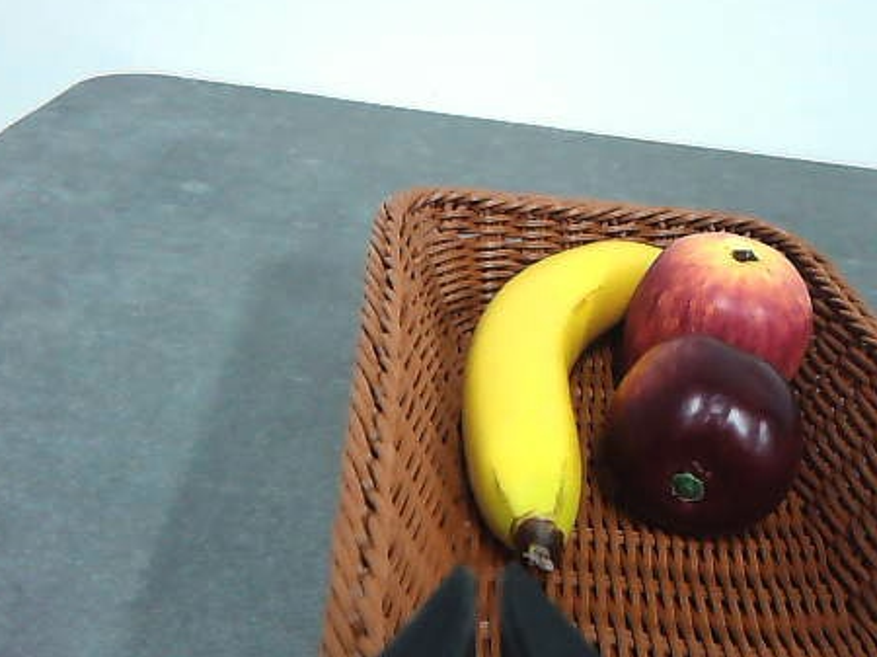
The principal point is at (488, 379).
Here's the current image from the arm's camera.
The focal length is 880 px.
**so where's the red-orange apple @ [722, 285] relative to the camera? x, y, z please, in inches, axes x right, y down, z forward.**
(3.3, -1.3, 12.6)

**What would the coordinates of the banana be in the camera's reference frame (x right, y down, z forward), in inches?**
(0.4, 0.6, 10.8)

